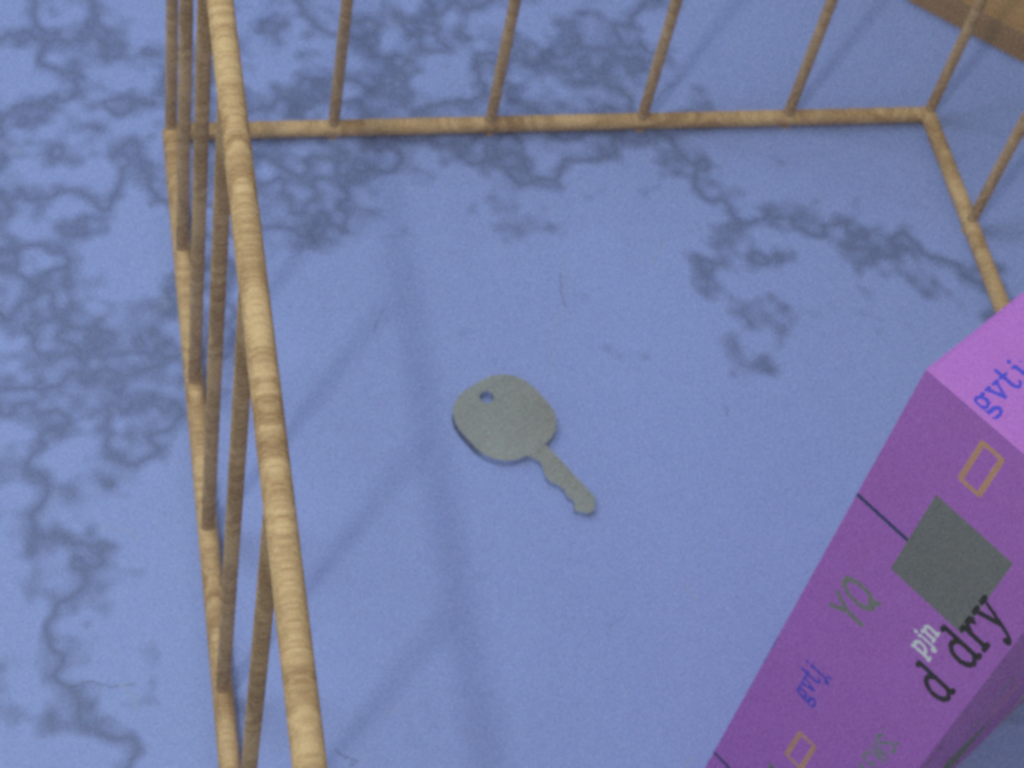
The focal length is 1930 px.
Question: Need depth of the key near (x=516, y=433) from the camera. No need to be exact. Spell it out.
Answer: Five hundred twenty-five millimetres.

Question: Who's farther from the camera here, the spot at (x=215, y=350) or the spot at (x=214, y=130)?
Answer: The spot at (x=214, y=130).

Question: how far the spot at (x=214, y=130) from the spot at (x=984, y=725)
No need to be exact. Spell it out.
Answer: Two hundred seventy-eight millimetres.

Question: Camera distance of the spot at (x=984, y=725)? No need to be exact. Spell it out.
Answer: Four hundred fifty-two millimetres.

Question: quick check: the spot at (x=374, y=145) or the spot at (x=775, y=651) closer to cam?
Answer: The spot at (x=775, y=651).

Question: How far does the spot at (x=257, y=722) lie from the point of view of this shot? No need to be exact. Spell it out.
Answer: Three hundred seventy-five millimetres.

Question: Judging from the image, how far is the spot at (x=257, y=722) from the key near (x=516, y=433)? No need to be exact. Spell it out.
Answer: One hundred sixty-seven millimetres.

